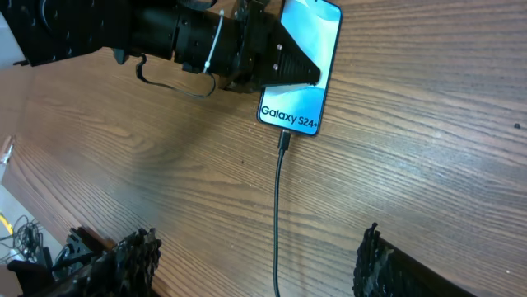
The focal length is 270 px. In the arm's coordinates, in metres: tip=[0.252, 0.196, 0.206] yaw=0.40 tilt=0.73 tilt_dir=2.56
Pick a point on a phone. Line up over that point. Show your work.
Phone: at (291, 103)
Spot straight below the gripper: (353, 209)
Offset right in the image ≈ -0.061 m
Offset up in the image ≈ 0.121 m
Image right, in the arm's axes = (cos(yaw), sin(yaw)) = (cos(0.40), sin(0.40)) = (0.921, 0.389)
Image up, in the arm's axes = (-sin(yaw), cos(yaw)) = (-0.389, 0.921)
Move = offset right × image right + offset up × image up = -0.061 × (0.921, 0.389) + 0.121 × (-0.389, 0.921) = (-0.103, 0.088) m
Target = tip + move = (0.252, 0.196) + (-0.103, 0.088) = (0.149, 0.284) m
Distance to move = √((-0.103)² + 0.088²) = 0.135 m
Lined up already (within 0.02 m)? 0.135 ≥ 0.02, so no
